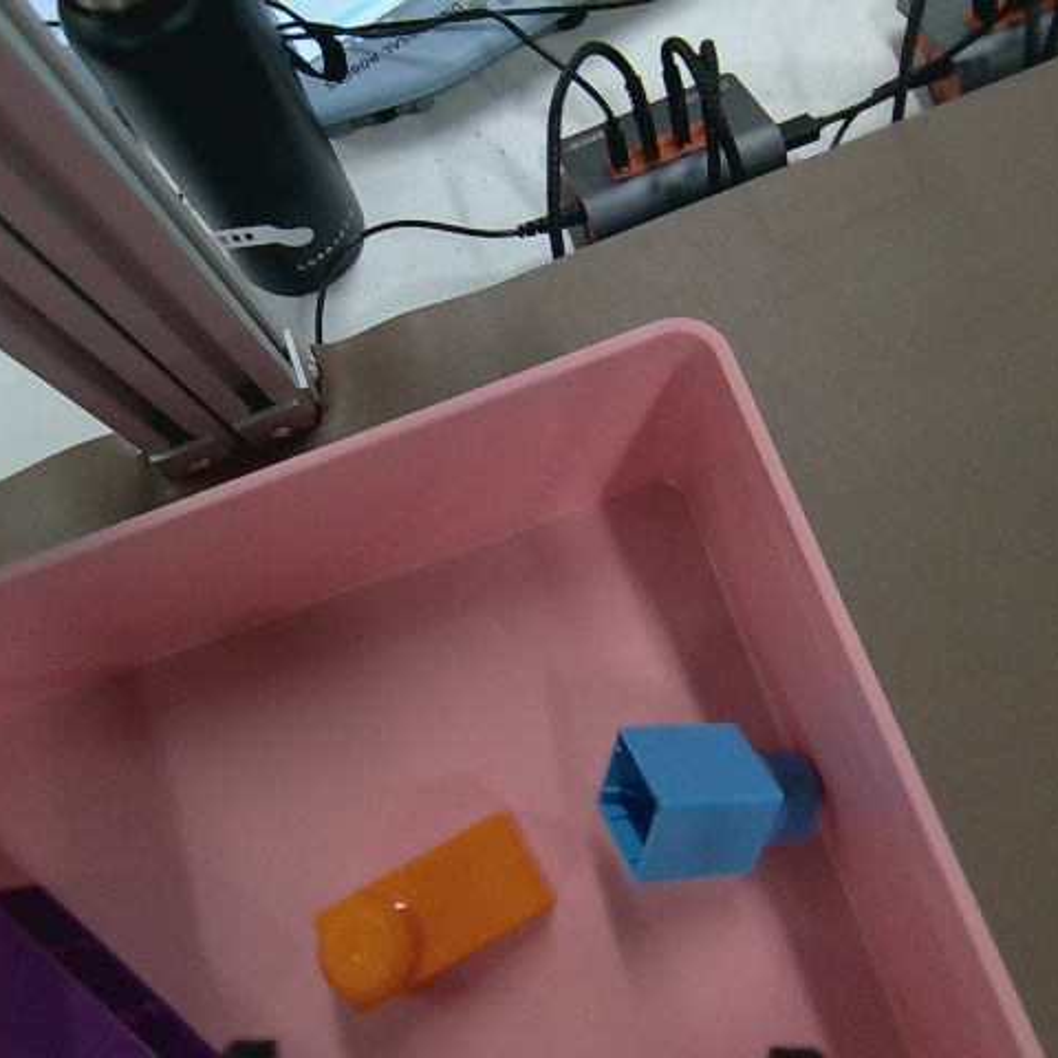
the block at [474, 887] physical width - 0.03 m
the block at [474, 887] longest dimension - 0.07 m
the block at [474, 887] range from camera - 0.30 m
